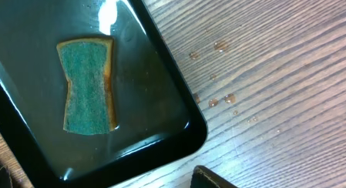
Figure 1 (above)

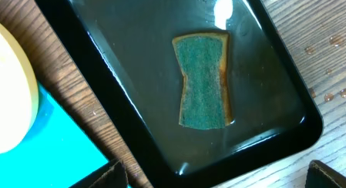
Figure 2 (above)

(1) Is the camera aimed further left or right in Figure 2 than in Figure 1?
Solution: left
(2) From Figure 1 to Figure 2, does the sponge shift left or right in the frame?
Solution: right
